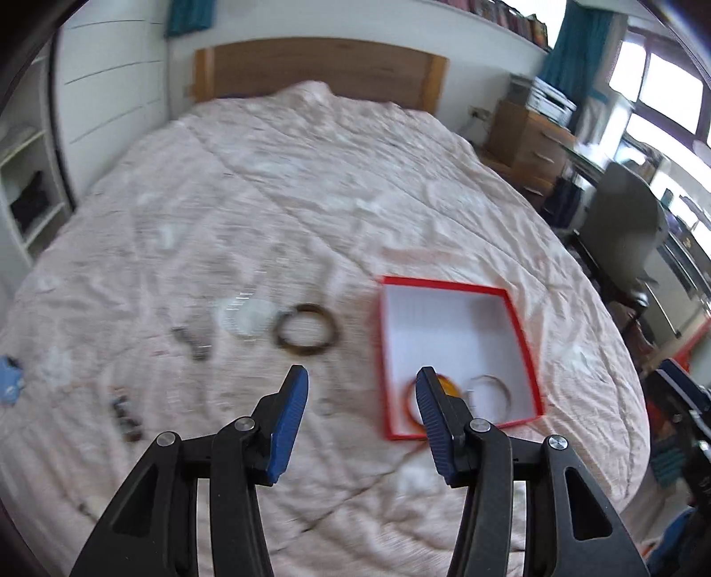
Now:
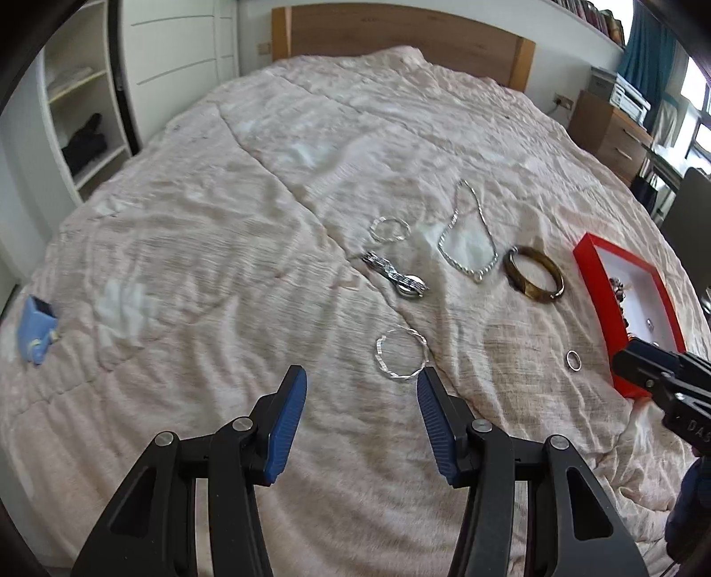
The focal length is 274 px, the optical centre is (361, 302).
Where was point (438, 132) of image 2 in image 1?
[289, 187]
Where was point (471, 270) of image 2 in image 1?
[247, 335]
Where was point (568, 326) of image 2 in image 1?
[329, 375]
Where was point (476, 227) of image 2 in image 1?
[264, 292]
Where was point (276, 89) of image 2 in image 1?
[176, 150]
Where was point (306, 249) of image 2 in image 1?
[144, 329]
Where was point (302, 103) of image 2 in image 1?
[189, 168]
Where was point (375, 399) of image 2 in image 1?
[170, 424]
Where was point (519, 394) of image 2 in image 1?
hidden
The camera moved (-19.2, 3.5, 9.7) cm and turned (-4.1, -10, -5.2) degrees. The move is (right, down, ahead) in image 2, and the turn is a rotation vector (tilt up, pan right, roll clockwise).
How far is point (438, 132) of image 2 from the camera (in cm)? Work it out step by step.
Same point in image 1: (289, 187)
Lens distortion: too large to triangulate
Depth: about 46.3 cm
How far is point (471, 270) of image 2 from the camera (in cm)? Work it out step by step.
Same point in image 1: (247, 335)
Lens distortion: too large to triangulate
Depth: about 24.0 cm
